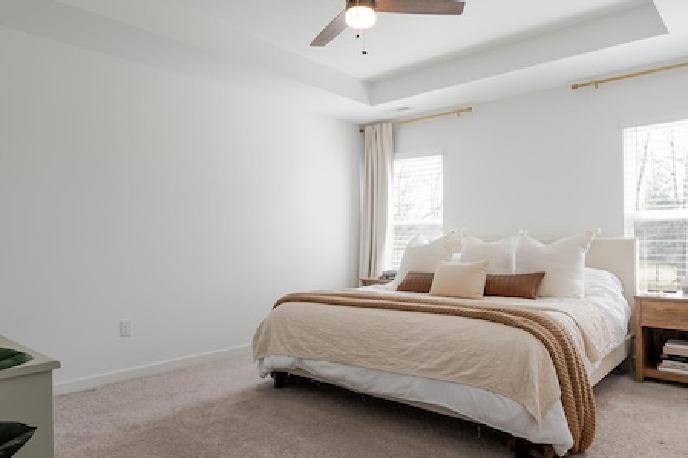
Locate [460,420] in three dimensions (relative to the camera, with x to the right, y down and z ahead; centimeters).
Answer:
(68, 112, 276)

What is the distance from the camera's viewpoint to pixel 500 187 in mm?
4716

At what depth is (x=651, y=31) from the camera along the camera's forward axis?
3.25m

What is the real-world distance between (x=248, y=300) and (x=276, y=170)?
4.37 ft

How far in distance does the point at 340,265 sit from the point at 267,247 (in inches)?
43.4

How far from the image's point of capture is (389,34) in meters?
3.89

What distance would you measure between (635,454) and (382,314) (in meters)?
1.47

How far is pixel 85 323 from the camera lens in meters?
3.67

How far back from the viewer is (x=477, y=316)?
2534mm

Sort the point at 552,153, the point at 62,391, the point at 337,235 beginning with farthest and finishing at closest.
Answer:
the point at 337,235
the point at 552,153
the point at 62,391

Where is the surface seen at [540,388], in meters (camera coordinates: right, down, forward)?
(0.89, 0.72, 2.12)

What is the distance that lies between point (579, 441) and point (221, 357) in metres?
3.18

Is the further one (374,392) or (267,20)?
(267,20)

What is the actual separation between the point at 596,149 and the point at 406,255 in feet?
6.23

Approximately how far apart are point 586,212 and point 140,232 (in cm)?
376

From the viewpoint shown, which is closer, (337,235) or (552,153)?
(552,153)

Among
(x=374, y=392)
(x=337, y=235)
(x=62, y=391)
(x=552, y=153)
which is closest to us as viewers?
(x=374, y=392)

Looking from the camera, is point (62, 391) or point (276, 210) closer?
point (62, 391)

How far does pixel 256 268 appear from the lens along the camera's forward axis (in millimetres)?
4814

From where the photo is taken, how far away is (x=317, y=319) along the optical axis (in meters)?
3.12

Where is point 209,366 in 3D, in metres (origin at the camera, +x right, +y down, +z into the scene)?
(-1.14, 1.18, 4.21)

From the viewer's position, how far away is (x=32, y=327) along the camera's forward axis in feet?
11.2

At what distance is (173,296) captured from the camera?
4.20m
